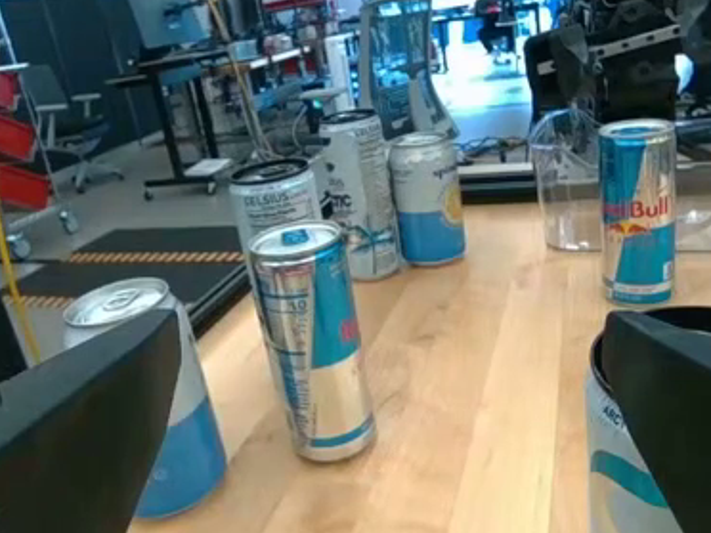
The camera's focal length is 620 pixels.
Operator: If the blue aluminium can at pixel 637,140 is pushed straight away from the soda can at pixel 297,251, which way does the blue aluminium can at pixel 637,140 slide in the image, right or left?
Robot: right
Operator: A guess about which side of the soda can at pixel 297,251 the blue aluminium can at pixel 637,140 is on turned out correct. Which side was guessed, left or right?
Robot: right
